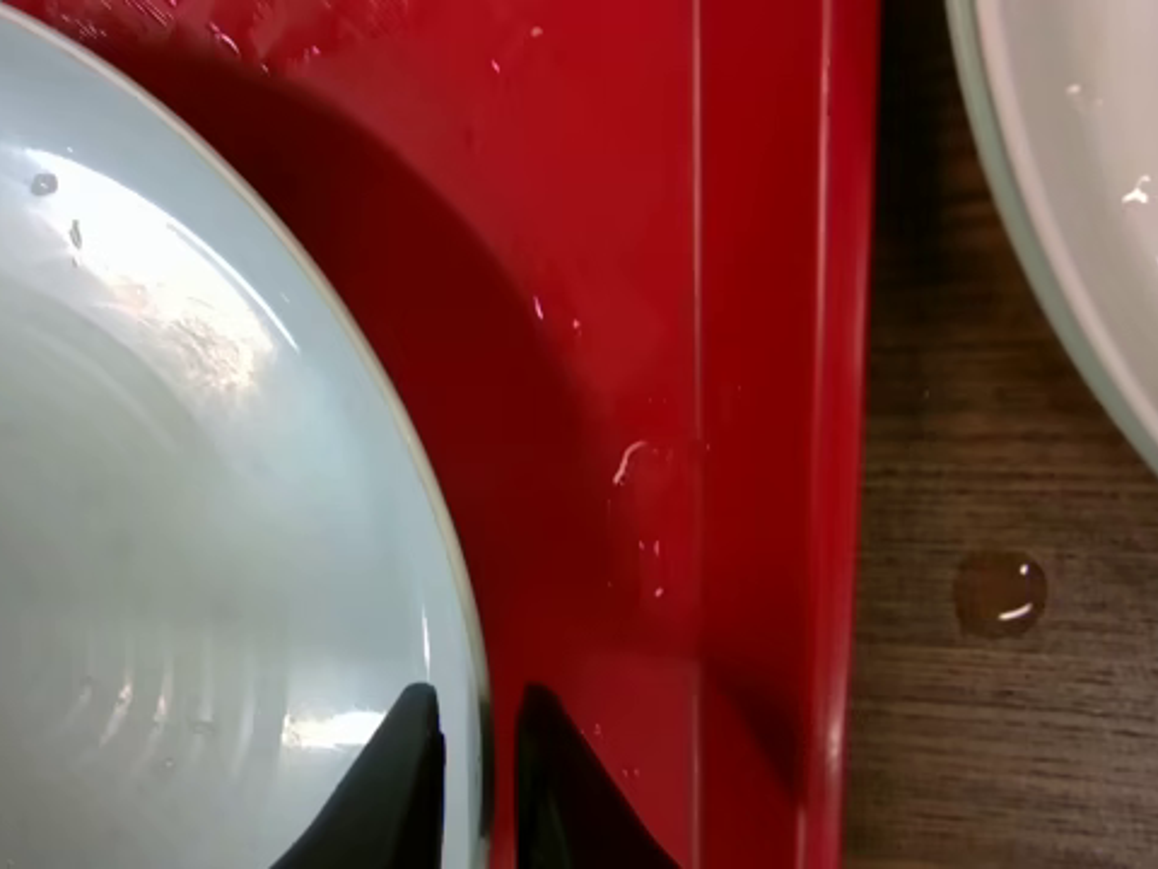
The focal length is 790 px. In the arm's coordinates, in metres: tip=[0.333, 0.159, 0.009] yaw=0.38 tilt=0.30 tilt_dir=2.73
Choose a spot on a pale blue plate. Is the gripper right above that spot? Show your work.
Pale blue plate: at (75, 483)
Where the gripper would land: (502, 652)
Gap right in the image ≈ -0.063 m
Gap up in the image ≈ 0.022 m
Image right, in the arm's axes = (cos(yaw), sin(yaw)) = (cos(0.38), sin(0.38)) = (0.929, 0.371)
Image up, in the arm's axes = (-sin(yaw), cos(yaw)) = (-0.371, 0.929)
Move = gap right * image right + gap up * image up = -0.063 * (0.929, 0.371) + 0.022 * (-0.371, 0.929) = (-0.067, -0.003) m
Target = tip + move = (0.333, 0.159) + (-0.067, -0.003) = (0.266, 0.156) m
Length of the move = sqrt((-0.067)^2 + (-0.003)^2) = 0.067 m
Lined up (within 0.02 m)? 0.067 >= 0.02, so no
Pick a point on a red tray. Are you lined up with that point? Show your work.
Red tray: at (681, 363)
Where the gripper would land: (502, 652)
Gap right in the image ≈ 0.022 m
Gap up in the image ≈ 0.043 m
Image right, in the arm's axes = (cos(yaw), sin(yaw)) = (cos(0.38), sin(0.38)) = (0.929, 0.371)
Image up, in the arm's axes = (-sin(yaw), cos(yaw)) = (-0.371, 0.929)
Move = gap right * image right + gap up * image up = 0.022 * (0.929, 0.371) + 0.043 * (-0.371, 0.929) = (0.004, 0.048) m
Target = tip + move = (0.333, 0.159) + (0.004, 0.048) = (0.337, 0.207) m
Length of the move = sqrt(0.004^2 + 0.048^2) = 0.048 m
Lined up (within 0.02 m)? 0.048 >= 0.02, so no
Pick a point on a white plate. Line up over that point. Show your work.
White plate: at (1137, 242)
Where the gripper would land: (502, 652)
Gap right in the image ≈ 0.066 m
Gap up in the image ≈ 0.057 m
Image right, in the arm's axes = (cos(yaw), sin(yaw)) = (cos(0.38), sin(0.38)) = (0.929, 0.371)
Image up, in the arm's axes = (-sin(yaw), cos(yaw)) = (-0.371, 0.929)
Move = gap right * image right + gap up * image up = 0.066 * (0.929, 0.371) + 0.057 * (-0.371, 0.929) = (0.040, 0.077) m
Target = tip + move = (0.333, 0.159) + (0.040, 0.077) = (0.373, 0.236) m
Length of the move = sqrt(0.040^2 + 0.077^2) = 0.087 m
Lined up already (within 0.02 m)? 0.087 >= 0.02, so no
